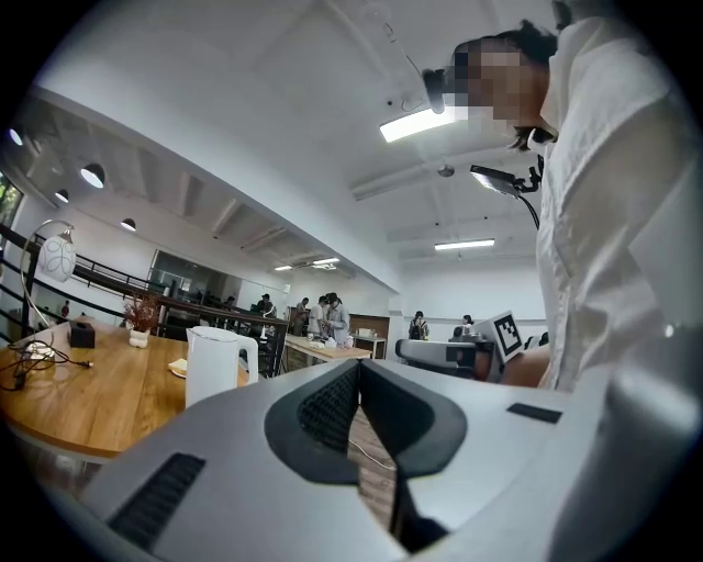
what depth is the kettle at (216, 363) at
[A] 0.32m [B] 0.16m
A
Camera distance of the spot at (375, 326)?
[A] 2.41m [B] 10.83m [C] 5.10m [D] 1.13m
C
Find which of the spot at (503, 223) and the spot at (399, 255) lies farther from the camera.
[A] the spot at (503, 223) [B] the spot at (399, 255)
B
How far do you reckon the kettle at (216, 363) is from the spot at (246, 315)?
[A] 0.77m [B] 0.42m [C] 1.39m
C
How far is the spot at (247, 189) located from the spot at (436, 147)?
[A] 1.50m [B] 2.60m
B
Please tell me the depth of the spot at (436, 147) as seen from the camera.
[A] 4.16m [B] 19.41m [C] 1.92m [D] 8.98m
C
